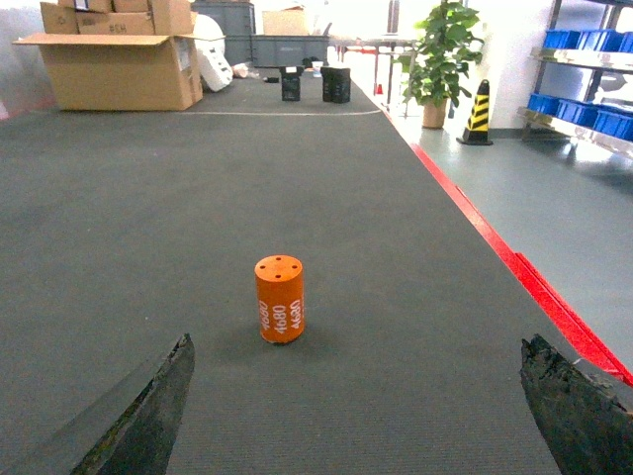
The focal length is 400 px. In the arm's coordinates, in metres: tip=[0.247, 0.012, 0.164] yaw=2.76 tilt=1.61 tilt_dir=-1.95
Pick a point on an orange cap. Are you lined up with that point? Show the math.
Orange cap: pixel (279, 300)
Going straight down, the gripper lands: below the image
Gap right in the image ~ -0.050 m
Gap up in the image ~ 0.222 m
Image right, in the arm's axes = (cos(yaw), sin(yaw)) = (cos(2.76), sin(2.76)) = (-0.928, 0.372)
Image up, in the arm's axes = (-sin(yaw), cos(yaw)) = (-0.372, -0.928)
Move = gap right * image right + gap up * image up = -0.050 * (-0.928, 0.372) + 0.222 * (-0.372, -0.928) = (-0.036, -0.225) m
Target = tip + move = (0.247, 0.012) + (-0.036, -0.225) = (0.211, -0.213) m
Distance to move = sqrt((-0.036)**2 + (-0.225)**2) = 0.228 m
Lined up (within 0.02 m)? 0.228 >= 0.02, so no
